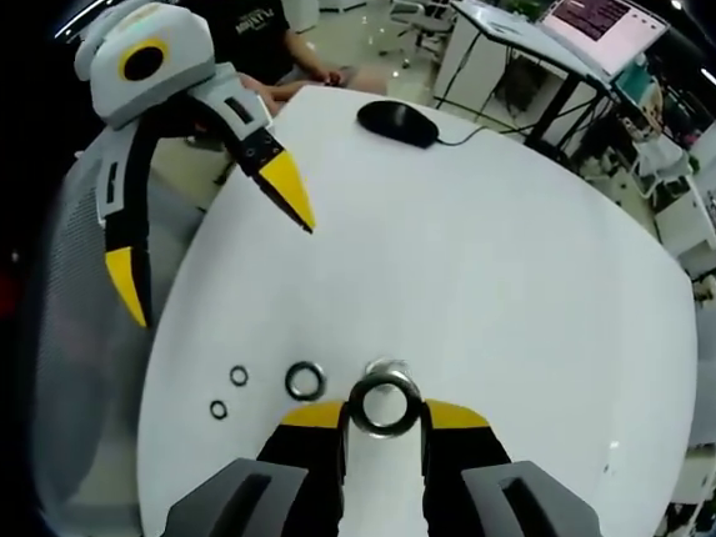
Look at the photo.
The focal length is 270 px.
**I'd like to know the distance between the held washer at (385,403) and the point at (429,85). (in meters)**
2.326 m or so.

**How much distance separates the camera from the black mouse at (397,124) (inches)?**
About 11.7 in.

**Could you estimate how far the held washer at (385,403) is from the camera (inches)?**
I'd say 7.8 in.

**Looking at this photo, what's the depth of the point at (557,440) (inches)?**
Approximately 7.2 in.

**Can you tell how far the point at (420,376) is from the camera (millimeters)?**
209 mm from the camera.

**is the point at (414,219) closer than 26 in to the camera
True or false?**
true

